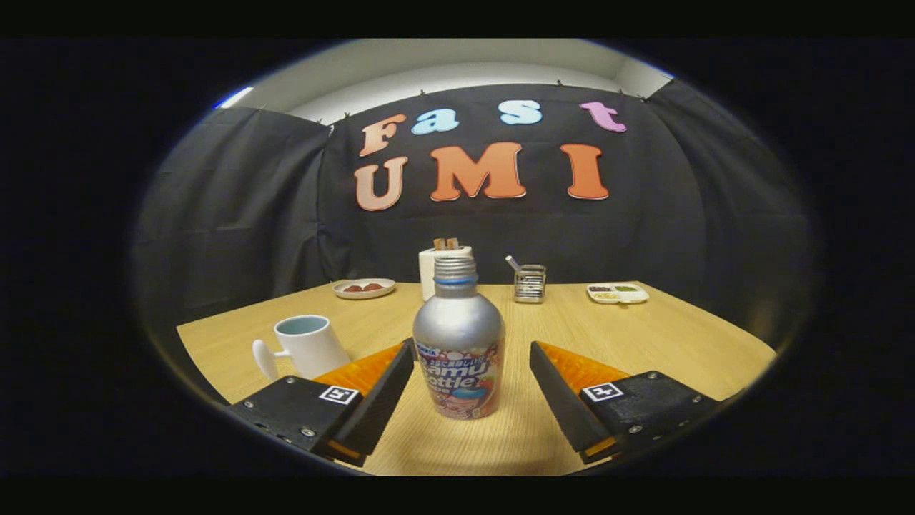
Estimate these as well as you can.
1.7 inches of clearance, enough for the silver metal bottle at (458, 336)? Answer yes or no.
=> No.
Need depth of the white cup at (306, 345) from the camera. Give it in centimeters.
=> Around 22.3 centimeters.
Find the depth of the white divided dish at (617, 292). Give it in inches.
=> Around 22.9 inches.
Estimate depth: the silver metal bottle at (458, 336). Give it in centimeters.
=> Around 15.7 centimeters.
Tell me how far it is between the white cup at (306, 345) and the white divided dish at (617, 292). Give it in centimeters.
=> Around 74.0 centimeters.
